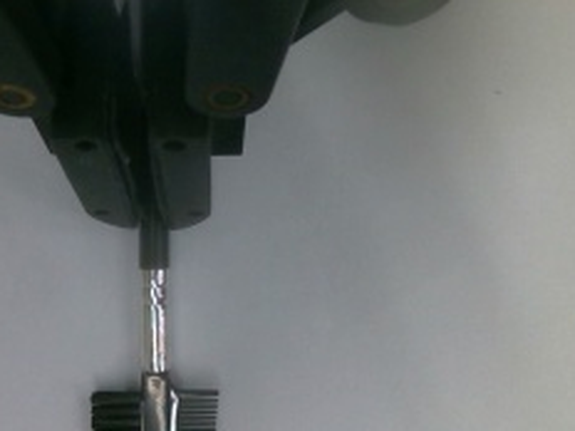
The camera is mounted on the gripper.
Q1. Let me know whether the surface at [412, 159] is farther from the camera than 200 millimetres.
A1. No.

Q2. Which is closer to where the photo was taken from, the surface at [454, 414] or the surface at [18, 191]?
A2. The surface at [18, 191].

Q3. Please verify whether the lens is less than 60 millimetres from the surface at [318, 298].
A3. No.

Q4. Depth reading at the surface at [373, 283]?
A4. About 117 millimetres.

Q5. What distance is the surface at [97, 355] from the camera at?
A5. About 103 millimetres.

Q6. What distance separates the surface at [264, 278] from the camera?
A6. About 112 millimetres.

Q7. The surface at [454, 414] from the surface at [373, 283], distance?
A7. About 34 millimetres.

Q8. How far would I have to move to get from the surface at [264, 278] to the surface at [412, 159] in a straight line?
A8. About 41 millimetres.

